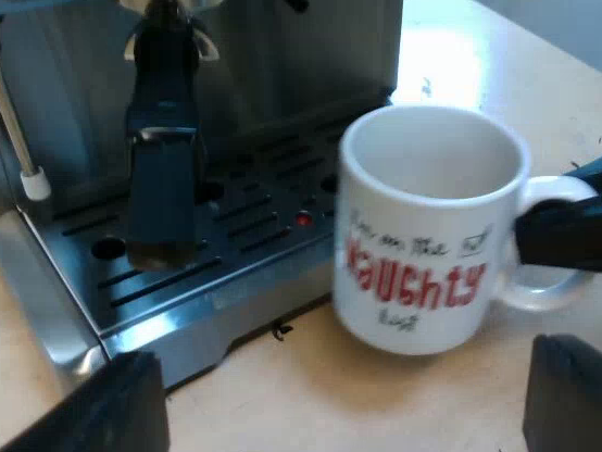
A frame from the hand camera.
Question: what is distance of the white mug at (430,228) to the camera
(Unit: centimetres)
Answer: 27.5 cm

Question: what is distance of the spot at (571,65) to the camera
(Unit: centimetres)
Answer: 69.6 cm

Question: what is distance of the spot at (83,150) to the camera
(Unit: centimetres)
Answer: 38.5 cm

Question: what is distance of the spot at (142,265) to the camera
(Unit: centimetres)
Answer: 20.0 cm

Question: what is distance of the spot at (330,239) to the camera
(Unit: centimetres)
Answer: 39.5 cm

